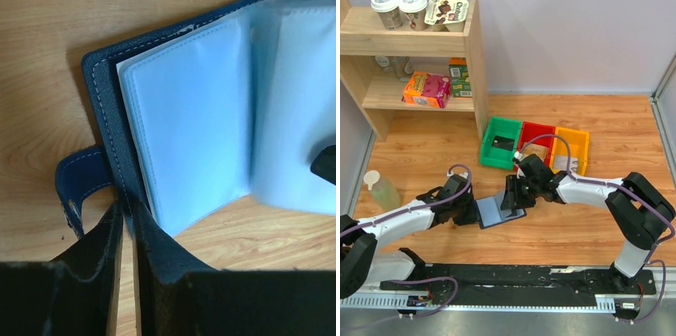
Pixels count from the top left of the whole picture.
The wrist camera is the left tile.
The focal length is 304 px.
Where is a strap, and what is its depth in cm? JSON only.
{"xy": [83, 163], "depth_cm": 13.1}
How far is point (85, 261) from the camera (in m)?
0.076
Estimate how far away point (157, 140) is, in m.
0.125
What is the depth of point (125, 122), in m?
0.122
